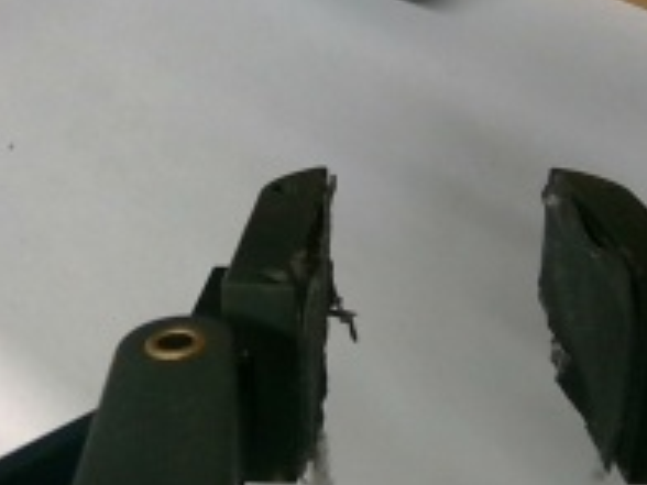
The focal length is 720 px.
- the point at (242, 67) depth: 21 centimeters
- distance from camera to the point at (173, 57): 22 centimeters
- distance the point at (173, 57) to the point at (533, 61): 11 centimeters
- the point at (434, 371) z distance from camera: 18 centimeters
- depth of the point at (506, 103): 19 centimeters
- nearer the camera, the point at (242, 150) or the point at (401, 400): the point at (401, 400)
